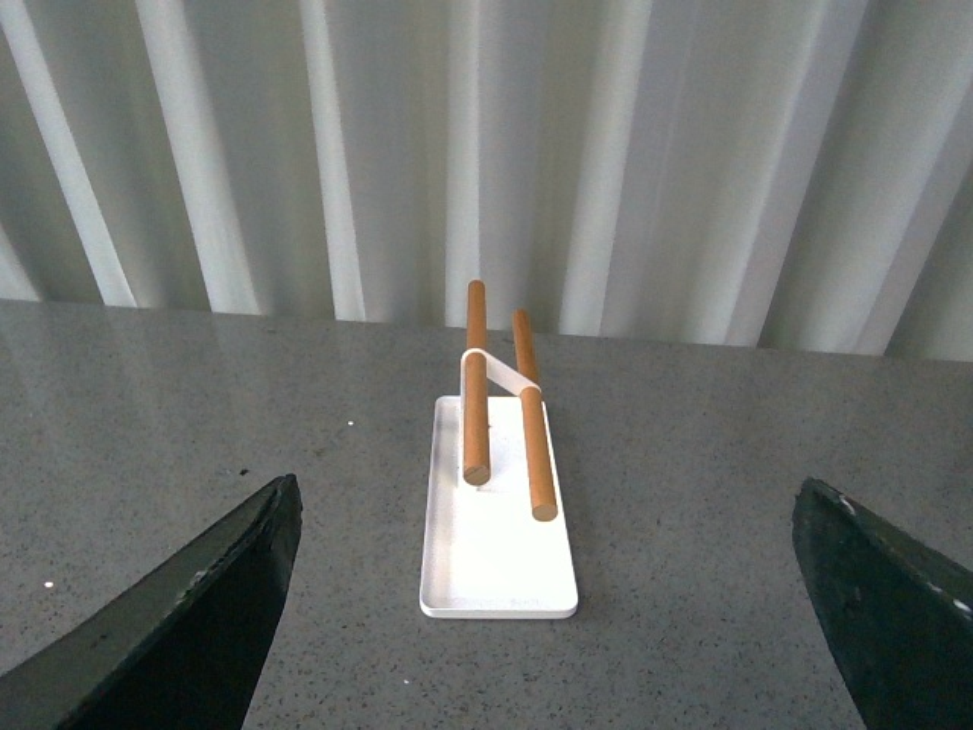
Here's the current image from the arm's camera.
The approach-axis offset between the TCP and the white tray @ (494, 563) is 9 in.
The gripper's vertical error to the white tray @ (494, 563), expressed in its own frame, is 11 in down.
